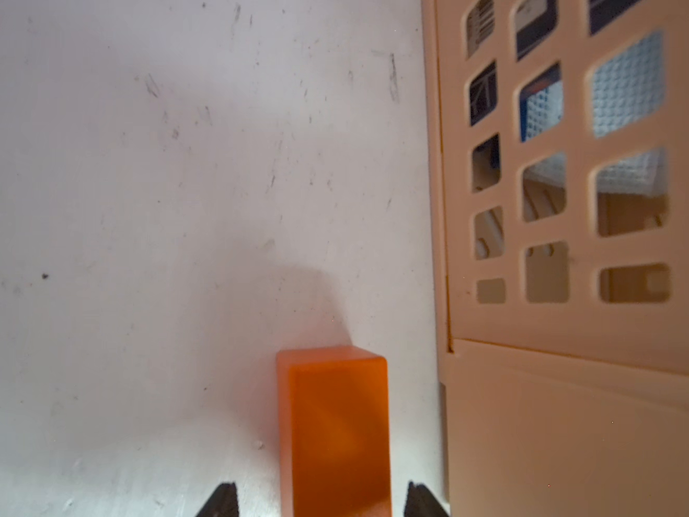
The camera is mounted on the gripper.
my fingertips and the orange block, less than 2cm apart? No.
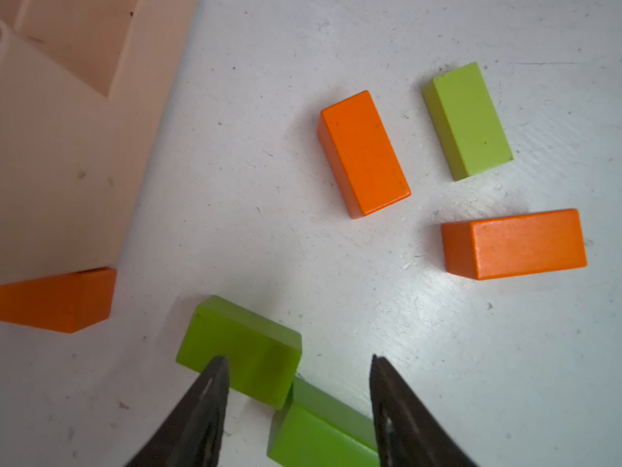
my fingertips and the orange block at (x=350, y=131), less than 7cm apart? No.
